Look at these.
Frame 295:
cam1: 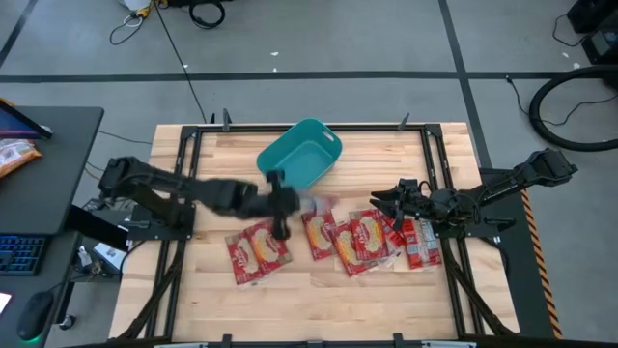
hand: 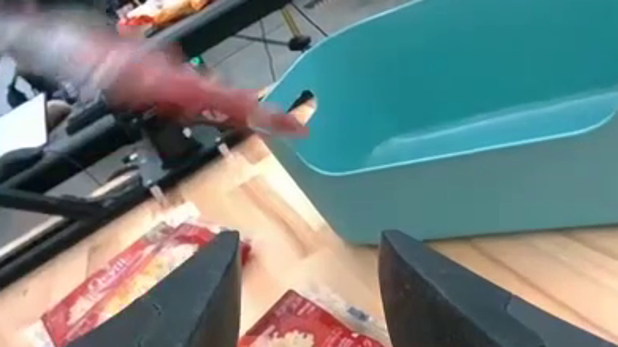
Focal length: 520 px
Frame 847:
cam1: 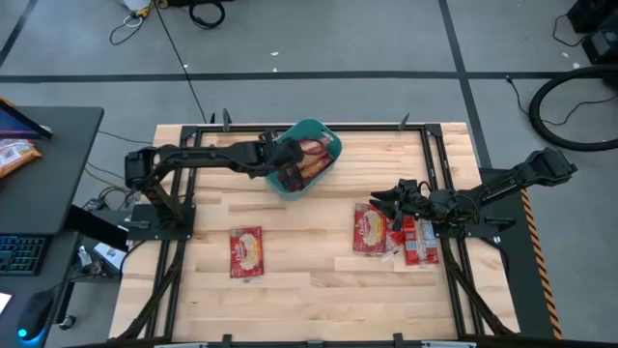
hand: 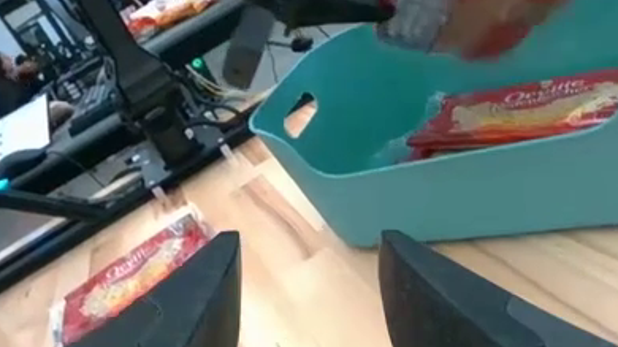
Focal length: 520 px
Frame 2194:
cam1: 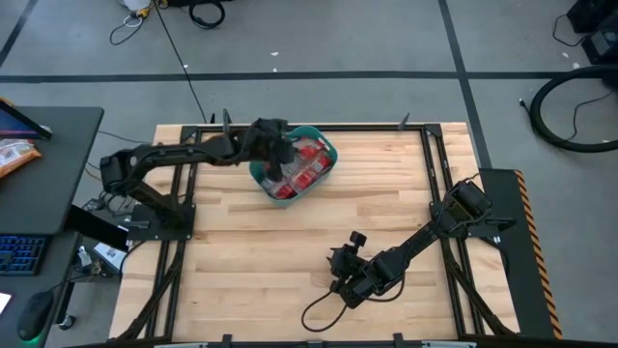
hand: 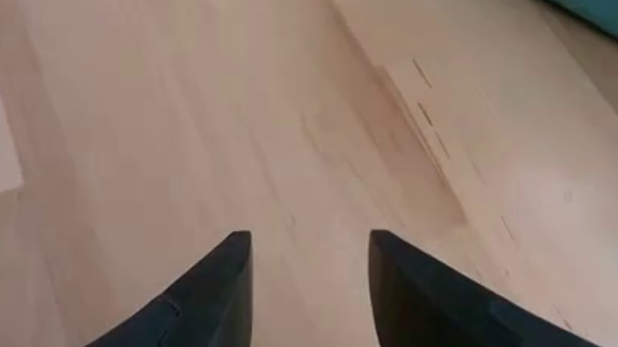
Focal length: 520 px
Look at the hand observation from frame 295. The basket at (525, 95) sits 438mm from the camera.
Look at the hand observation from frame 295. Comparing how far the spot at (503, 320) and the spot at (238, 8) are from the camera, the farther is the spot at (238, 8).
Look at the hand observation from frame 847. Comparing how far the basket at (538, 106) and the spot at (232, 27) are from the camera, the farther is the spot at (232, 27).
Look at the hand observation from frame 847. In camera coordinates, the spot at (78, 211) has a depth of 695mm.
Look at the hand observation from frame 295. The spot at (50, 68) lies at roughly 290mm from the camera.
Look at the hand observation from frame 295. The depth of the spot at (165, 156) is 715mm.
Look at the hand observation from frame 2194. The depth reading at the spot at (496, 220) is 207mm.
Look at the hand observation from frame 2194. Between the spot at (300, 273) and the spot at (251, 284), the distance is 77mm.
